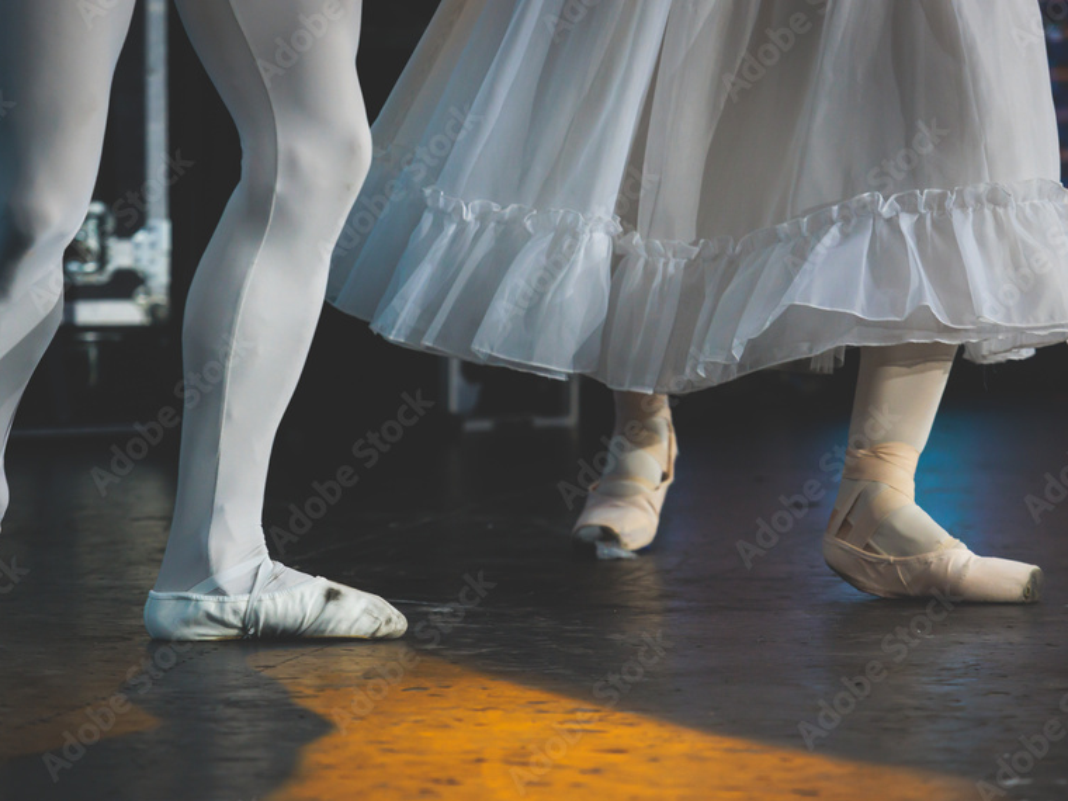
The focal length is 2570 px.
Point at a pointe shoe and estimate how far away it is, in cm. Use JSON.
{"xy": [273, 614], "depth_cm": 248.5}
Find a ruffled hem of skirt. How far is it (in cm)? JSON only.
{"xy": [723, 285], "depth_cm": 275.6}
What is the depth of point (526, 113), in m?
2.858
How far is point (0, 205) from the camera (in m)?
2.399
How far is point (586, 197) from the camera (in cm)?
280.7
